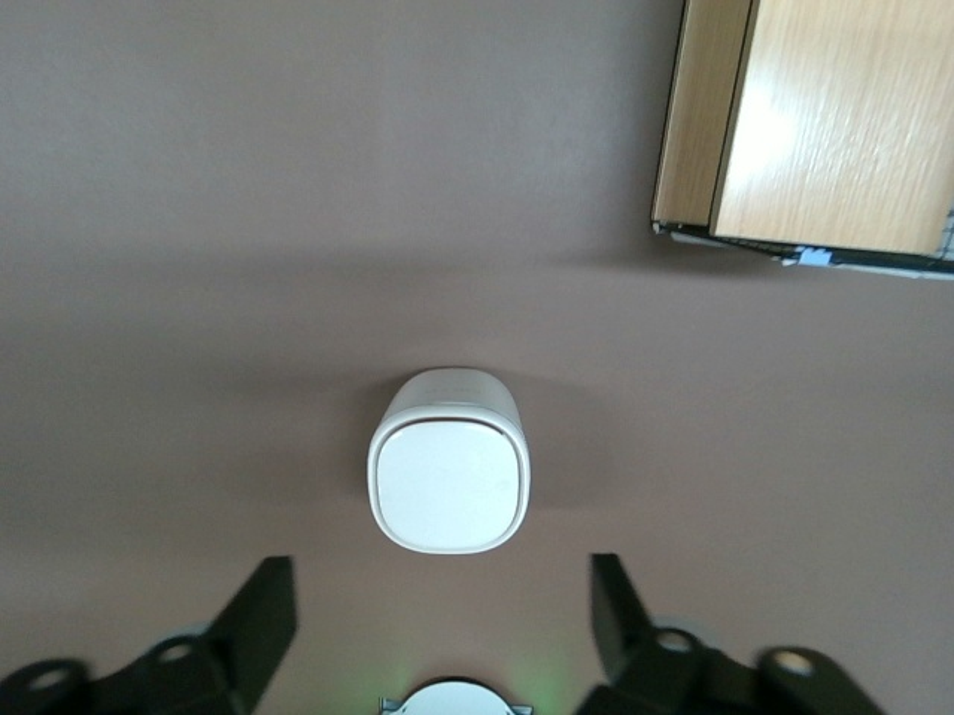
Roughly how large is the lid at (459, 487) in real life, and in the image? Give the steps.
True size ≈ 12.6 cm
Endpoints: (373, 487), (525, 487)
Apparent size = 525 − 373 = 152 px
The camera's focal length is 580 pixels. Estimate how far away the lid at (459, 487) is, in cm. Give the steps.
Distance = focal length × true size / apparent size = 580 × 12.6 / 152 = 48.1 cm
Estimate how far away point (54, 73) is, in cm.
50.4
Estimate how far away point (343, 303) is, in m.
0.565
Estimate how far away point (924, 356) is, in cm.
58.1
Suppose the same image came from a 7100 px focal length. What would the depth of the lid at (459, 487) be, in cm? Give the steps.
Distance = focal length × true size / apparent size = 7100 × 12.6 / 152 = 588.6 cm
